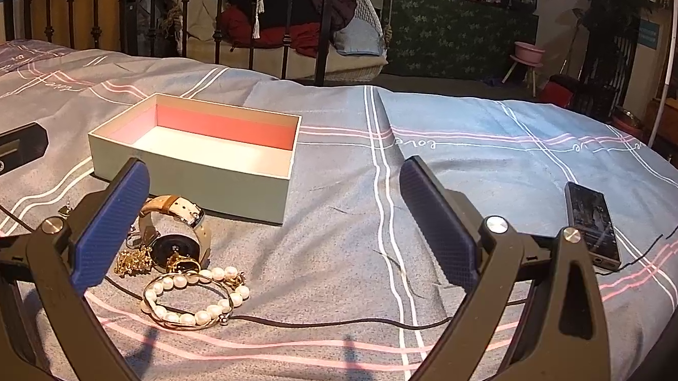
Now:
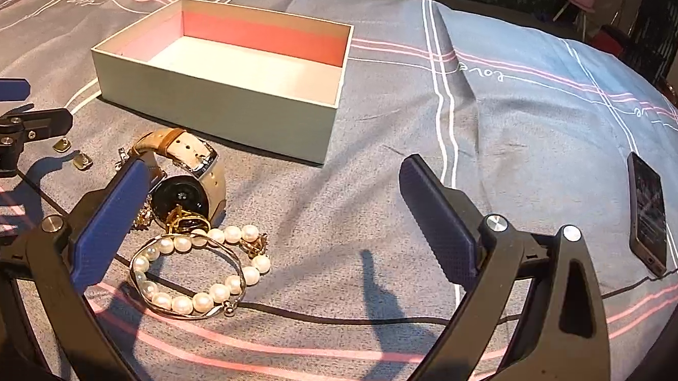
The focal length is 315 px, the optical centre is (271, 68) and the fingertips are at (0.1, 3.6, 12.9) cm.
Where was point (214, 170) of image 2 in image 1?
[203, 224]
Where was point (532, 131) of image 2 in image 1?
[461, 184]
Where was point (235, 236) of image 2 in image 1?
[220, 275]
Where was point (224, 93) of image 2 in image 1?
[198, 171]
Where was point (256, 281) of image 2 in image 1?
[240, 303]
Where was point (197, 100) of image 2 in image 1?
[178, 176]
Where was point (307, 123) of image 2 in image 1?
[267, 194]
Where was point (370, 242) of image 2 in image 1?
[323, 272]
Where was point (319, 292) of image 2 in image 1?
[289, 306]
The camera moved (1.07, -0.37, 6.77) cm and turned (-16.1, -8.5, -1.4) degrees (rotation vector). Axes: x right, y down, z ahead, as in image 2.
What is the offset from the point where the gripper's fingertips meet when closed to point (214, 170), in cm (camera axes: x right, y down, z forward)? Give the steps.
Same point in image 1: (203, 224)
Lens distortion: too large to triangulate
Depth by eye ≈ 14.7 cm
Right of the camera ≈ -2.8 cm
Down from the camera ≈ 5.0 cm
From the fingertips = (right, down, depth) - fingertips = (-2.8, 5.0, 14.7) - (0.1, 3.6, 12.9) = (-2.9, 1.4, 1.8) cm
Would closing now pinch that exact spot? maybe
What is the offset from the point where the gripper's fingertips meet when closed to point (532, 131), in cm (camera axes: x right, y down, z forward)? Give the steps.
Same point in image 1: (461, 184)
Lens distortion: too large to triangulate
Depth by eye ≈ 21.8 cm
Right of the camera ≈ 24.8 cm
Down from the camera ≈ 6.1 cm
From the fingertips = (right, down, depth) - fingertips = (24.8, 6.1, 21.8) - (0.1, 3.6, 12.9) = (24.7, 2.5, 8.9) cm
Would closing now pinch that exact spot? no
